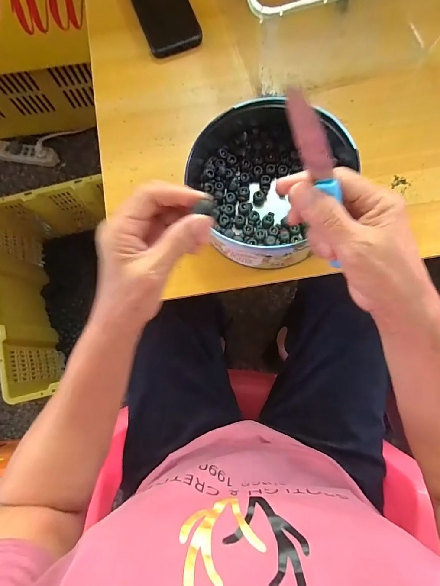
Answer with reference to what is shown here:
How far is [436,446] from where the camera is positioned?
281 millimetres

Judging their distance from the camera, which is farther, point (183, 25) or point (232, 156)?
point (183, 25)

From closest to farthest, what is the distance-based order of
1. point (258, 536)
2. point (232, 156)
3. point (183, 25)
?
point (258, 536), point (232, 156), point (183, 25)

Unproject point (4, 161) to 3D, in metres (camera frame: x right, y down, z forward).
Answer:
(-0.669, -0.409, 1.027)

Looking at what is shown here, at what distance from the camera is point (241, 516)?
0.22 m

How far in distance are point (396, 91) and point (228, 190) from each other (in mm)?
285

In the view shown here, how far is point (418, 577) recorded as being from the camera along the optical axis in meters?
0.18

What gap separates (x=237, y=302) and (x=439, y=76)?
63.4 centimetres

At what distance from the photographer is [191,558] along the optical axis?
192mm

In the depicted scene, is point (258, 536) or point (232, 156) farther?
point (232, 156)

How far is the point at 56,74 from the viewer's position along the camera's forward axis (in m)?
0.84

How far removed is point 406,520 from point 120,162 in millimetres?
625

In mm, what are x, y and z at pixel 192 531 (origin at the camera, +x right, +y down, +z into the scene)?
(-18, 154, 206)

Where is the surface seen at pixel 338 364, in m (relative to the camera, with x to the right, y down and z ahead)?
(0.174, 0.104, 0.464)

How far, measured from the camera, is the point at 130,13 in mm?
488

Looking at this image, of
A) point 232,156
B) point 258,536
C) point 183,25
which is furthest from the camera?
point 183,25

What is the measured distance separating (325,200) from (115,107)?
0.38 meters

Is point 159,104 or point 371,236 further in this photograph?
point 159,104

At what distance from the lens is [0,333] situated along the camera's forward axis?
71.7 cm

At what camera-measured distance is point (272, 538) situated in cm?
20.8

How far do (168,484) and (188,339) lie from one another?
0.26 meters

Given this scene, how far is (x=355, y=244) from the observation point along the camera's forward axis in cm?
22.3

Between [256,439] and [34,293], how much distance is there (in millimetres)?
718
